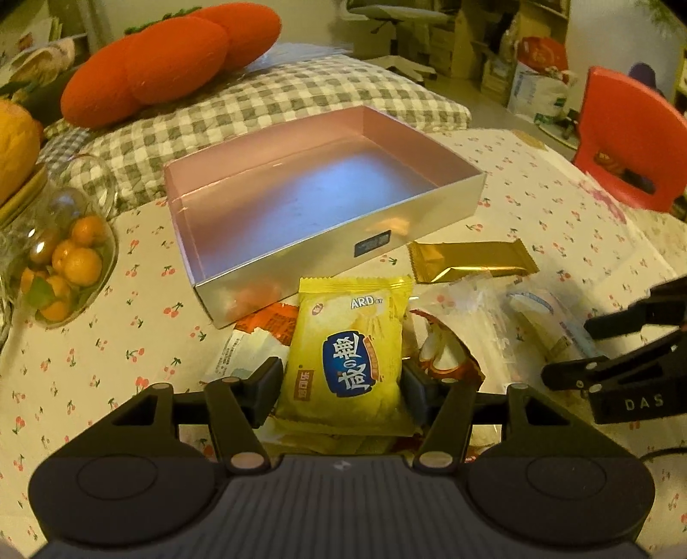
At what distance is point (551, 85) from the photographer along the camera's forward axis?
107.0 cm

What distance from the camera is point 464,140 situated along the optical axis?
1.266 feet

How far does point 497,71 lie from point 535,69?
1.186 ft

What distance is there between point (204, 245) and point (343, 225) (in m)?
0.135

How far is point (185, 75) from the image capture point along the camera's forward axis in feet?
0.907

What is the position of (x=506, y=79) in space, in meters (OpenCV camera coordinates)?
(0.943, -1.207, 1.333)

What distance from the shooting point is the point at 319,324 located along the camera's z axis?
6.01 inches

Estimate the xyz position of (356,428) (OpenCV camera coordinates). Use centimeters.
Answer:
(0.7, 5.6, 12.2)

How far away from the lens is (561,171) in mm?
353

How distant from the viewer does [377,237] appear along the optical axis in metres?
0.227

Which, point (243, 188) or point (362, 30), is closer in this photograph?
point (243, 188)

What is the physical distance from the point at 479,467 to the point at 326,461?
32mm

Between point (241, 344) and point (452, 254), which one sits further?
point (452, 254)

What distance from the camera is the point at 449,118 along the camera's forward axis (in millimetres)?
409

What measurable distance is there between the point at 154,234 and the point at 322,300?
0.220m

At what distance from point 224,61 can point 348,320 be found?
1.248 ft

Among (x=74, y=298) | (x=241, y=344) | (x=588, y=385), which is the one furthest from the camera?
(x=74, y=298)

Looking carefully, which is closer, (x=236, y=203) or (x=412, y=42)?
(x=236, y=203)

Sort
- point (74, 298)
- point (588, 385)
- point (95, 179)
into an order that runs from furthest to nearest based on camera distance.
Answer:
point (95, 179) > point (74, 298) > point (588, 385)

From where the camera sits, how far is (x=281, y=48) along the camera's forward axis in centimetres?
55.7

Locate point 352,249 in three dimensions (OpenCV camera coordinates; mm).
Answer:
(8, -30, 222)

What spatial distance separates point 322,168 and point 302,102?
0.334 feet

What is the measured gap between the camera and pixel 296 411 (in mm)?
128
